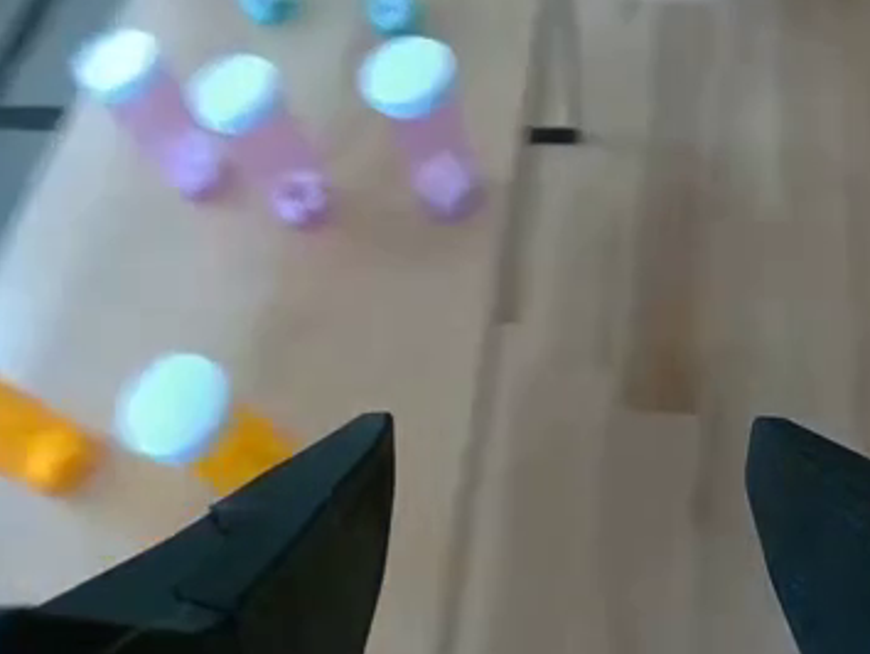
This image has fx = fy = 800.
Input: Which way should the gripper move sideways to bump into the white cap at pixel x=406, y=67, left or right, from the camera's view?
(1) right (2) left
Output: 2
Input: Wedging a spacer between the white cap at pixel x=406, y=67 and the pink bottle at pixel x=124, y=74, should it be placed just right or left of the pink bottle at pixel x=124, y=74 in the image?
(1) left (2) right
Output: 2
